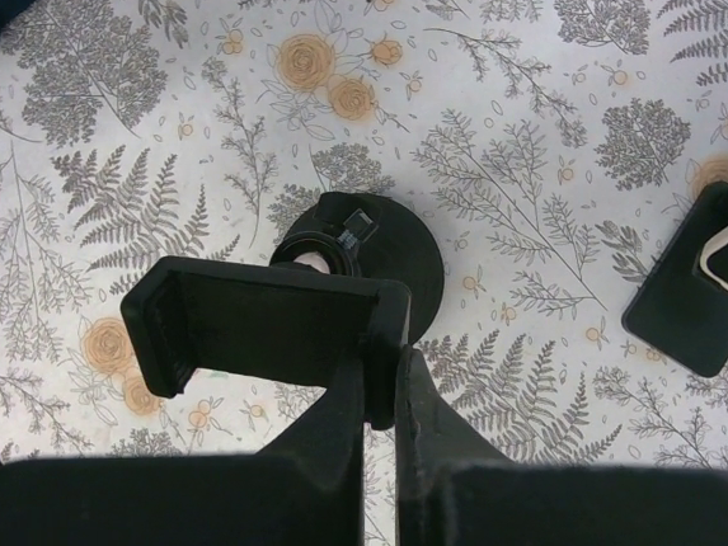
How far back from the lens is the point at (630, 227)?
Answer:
Approx. 35.6 centimetres.
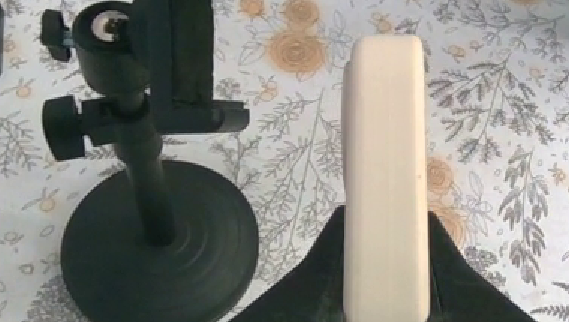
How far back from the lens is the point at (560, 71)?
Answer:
Approx. 50.7 centimetres.
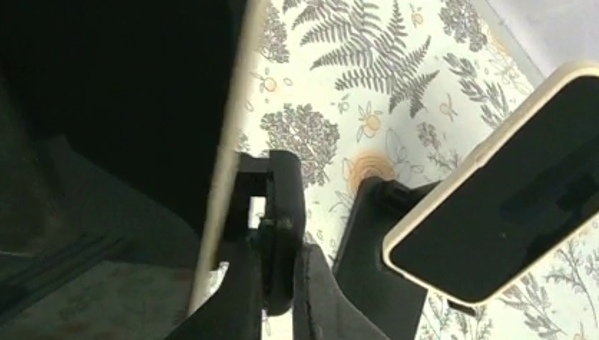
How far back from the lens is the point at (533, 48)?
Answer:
Approx. 53.3 centimetres.
